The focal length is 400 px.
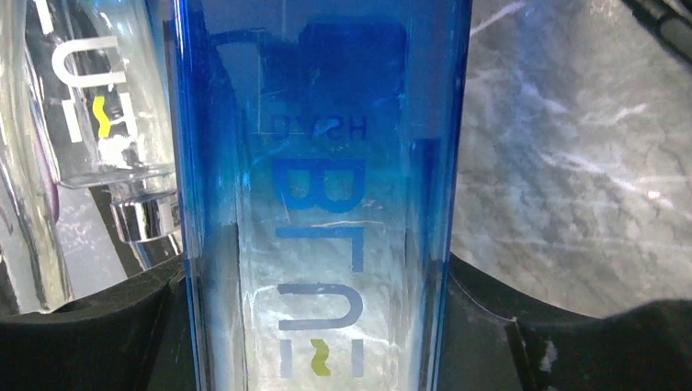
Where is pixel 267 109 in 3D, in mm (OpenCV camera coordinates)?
(-15, -17, 77)

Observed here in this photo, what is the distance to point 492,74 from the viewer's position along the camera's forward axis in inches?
6.37

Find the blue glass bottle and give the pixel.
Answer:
(320, 196)

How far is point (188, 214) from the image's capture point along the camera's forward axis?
83mm

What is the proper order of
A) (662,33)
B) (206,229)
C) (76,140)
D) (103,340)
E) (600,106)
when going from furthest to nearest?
(76,140), (600,106), (662,33), (206,229), (103,340)

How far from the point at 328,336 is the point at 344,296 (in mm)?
11

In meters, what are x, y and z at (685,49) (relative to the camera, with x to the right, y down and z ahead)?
(0.098, -0.042, 0.115)

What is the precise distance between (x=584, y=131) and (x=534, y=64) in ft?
0.103

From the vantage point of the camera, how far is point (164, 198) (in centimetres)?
20.6

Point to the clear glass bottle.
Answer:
(99, 105)

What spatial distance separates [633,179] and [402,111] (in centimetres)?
11.4

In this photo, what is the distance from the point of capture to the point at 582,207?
15.6 centimetres

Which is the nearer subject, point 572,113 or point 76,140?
point 572,113

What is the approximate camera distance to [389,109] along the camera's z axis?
7.7 cm

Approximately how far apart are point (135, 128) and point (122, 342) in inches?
5.43

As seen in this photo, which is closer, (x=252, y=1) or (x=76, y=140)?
(x=252, y=1)

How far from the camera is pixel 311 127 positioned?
0.078m

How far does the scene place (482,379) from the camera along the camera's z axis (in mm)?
72

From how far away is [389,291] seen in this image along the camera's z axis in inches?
3.56

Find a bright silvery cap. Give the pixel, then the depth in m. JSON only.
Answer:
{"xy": [147, 217], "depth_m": 0.202}
